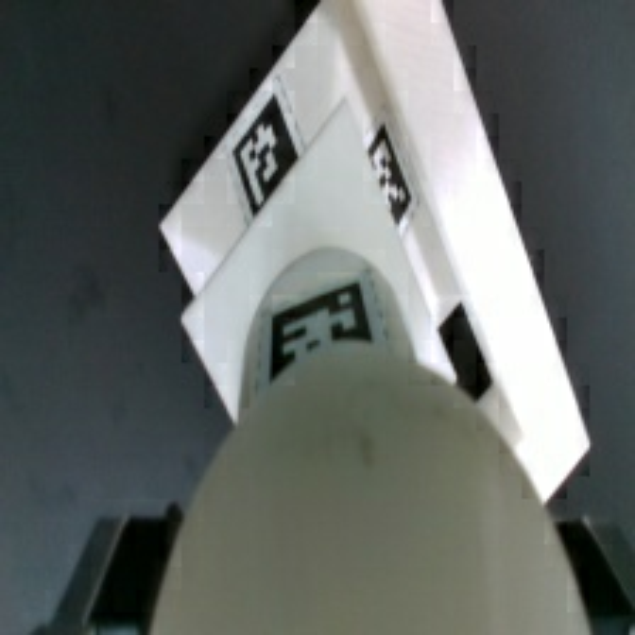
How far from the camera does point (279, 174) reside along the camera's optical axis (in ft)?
0.517

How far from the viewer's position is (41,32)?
166 mm

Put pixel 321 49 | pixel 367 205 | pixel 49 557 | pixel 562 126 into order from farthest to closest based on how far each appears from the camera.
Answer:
pixel 49 557, pixel 562 126, pixel 321 49, pixel 367 205

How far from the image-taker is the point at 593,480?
0.210 meters

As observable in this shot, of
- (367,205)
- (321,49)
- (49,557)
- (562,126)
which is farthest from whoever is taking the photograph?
(49,557)

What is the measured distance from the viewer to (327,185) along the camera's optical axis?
0.118 metres

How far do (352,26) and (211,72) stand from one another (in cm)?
5.5

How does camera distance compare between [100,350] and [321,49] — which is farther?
[100,350]

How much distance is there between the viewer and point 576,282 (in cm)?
19.3

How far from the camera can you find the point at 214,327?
0.407 ft

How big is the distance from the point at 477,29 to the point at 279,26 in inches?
3.00

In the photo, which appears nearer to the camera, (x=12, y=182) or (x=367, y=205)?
(x=367, y=205)

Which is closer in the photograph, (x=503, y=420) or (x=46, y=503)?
(x=503, y=420)

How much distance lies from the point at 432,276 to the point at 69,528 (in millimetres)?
171

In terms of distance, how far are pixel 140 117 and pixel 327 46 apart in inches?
2.92

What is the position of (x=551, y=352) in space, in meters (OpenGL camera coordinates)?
(0.084, -0.008, -0.164)

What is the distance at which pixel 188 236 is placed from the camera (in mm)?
167

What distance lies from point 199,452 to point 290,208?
0.104 m

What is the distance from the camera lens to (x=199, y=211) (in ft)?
0.545

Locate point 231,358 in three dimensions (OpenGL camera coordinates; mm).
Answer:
(-26, -7, -126)

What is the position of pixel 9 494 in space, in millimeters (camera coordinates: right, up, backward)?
(-138, -45, -197)

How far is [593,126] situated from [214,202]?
152 millimetres

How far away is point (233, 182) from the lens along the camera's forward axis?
16.3cm
